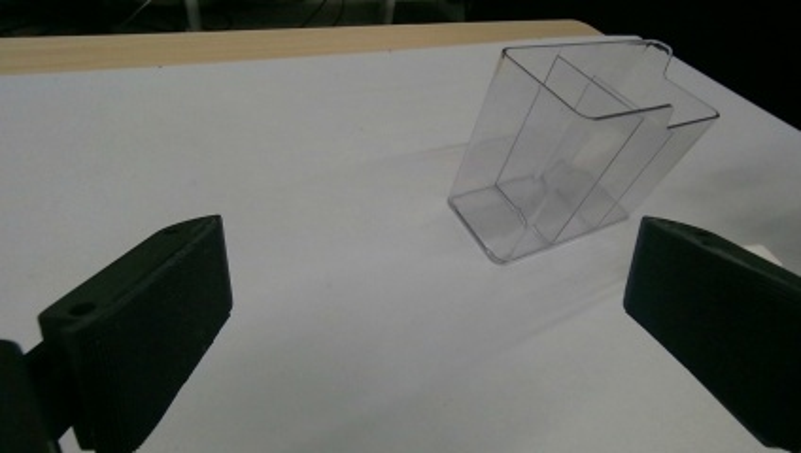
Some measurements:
The width across the organizer works out to 16.3 centimetres.
The depth of the organizer is 17.1 centimetres.
